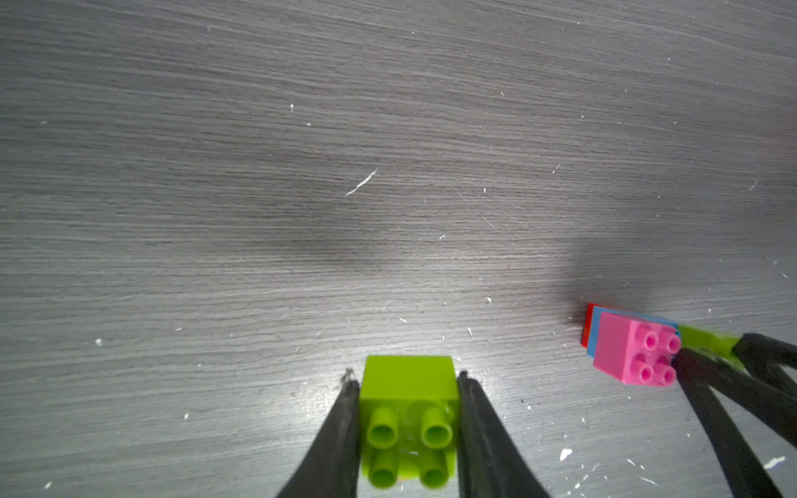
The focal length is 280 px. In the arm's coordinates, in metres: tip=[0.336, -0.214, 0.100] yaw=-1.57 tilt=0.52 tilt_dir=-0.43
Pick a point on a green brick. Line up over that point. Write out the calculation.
Green brick: pixel (411, 391)
Spot straight below the gripper: (405, 398)
Gap right in the image ≈ -0.002 m
Gap up in the image ≈ 0.010 m
Image right, in the arm's axes = (cos(yaw), sin(yaw)) = (cos(-1.57), sin(-1.57)) = (0.001, -1.000)
Image up, in the arm's axes = (-sin(yaw), cos(yaw)) = (1.000, 0.001)
Move = gap right × image right + gap up × image up = -0.002 × (0.001, -1.000) + 0.010 × (1.000, 0.001) = (0.010, 0.002) m
Target = tip + move = (0.336, -0.214) + (0.010, 0.002) = (0.346, -0.212) m
Length of the move = √(0.010² + 0.002²) = 0.010 m
Already lined up (within 0.02 m)? 0.010 < 0.02, so yes
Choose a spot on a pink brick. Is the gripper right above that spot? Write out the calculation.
Pink brick: pixel (637, 346)
Spot straight below the gripper: (405, 398)
Gap right in the image ≈ 0.131 m
Gap up in the image ≈ -0.002 m
Image right, in the arm's axes = (cos(yaw), sin(yaw)) = (cos(-1.57), sin(-1.57)) = (0.001, -1.000)
Image up, in the arm's axes = (-sin(yaw), cos(yaw)) = (1.000, 0.001)
Move = gap right × image right + gap up × image up = 0.131 × (0.001, -1.000) + (-0.002) × (1.000, 0.001) = (-0.002, -0.131) m
Target = tip + move = (0.336, -0.214) + (-0.002, -0.131) = (0.334, -0.345) m
Length of the move = √((-0.002)² + (-0.131)²) = 0.131 m
Lined up (within 0.02 m)? 0.131 ≥ 0.02, so no
